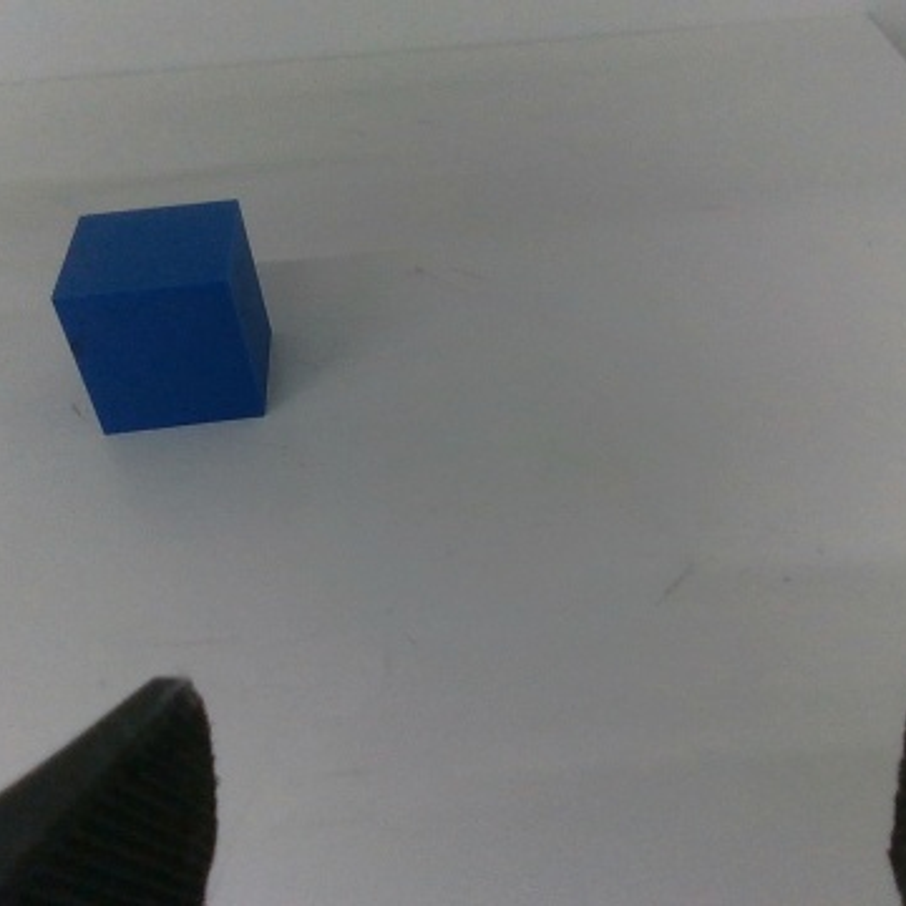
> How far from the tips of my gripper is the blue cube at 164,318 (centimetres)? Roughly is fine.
26 centimetres.
